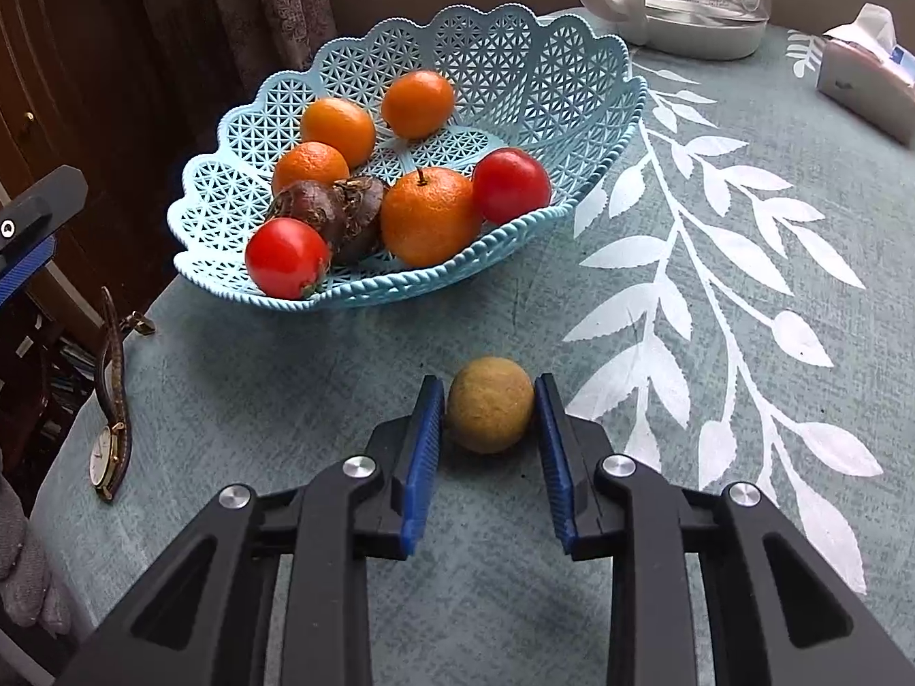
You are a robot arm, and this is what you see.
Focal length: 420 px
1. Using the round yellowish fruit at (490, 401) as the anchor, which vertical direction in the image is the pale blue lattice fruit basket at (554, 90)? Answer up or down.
up
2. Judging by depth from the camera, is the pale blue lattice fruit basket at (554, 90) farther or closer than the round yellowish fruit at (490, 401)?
farther
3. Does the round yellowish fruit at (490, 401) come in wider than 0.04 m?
no
